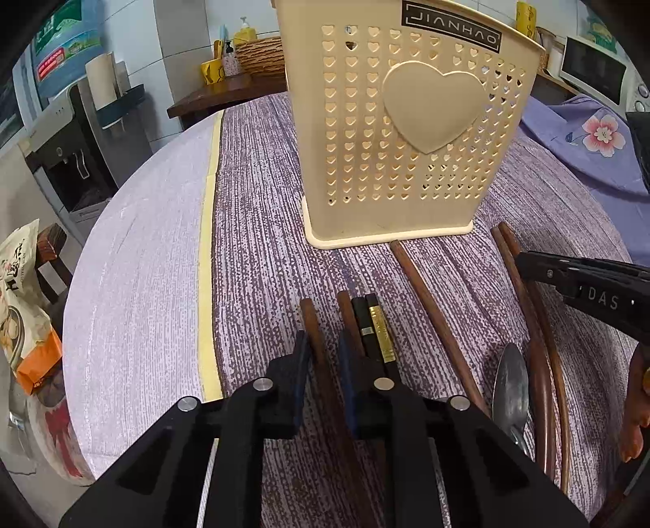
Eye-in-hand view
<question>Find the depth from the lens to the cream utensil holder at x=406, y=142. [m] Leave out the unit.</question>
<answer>0.107</answer>
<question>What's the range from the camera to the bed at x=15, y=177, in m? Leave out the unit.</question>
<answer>Bed not found</answer>
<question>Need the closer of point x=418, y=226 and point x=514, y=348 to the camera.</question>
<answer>point x=514, y=348</answer>
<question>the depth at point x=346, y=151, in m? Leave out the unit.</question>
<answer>0.109</answer>
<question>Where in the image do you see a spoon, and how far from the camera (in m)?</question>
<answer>x=510, y=386, 0.093 metres</answer>
